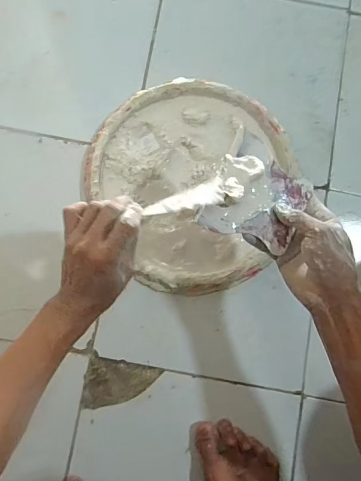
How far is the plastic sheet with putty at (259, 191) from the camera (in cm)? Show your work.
Opposite edges: (261, 139), (211, 231)
Actual span ≈ 11.4 cm
Span in pixels = √((261 − 211)² + (231 − 139)²) = 105 px
Focal length ≈ 370 px
Distance = focal length × actual span / span in pixels = 370 × 11.4 / 105 = 40.2 cm
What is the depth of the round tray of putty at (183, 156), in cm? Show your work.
Opposite edges: (187, 78), (187, 294)
Actual span ≈ 31.6 cm
Span in pixels = 294 − 78 = 216 px
Distance = focal length × actual span / span in pixels = 370 × 31.6 / 216 = 54.1 cm
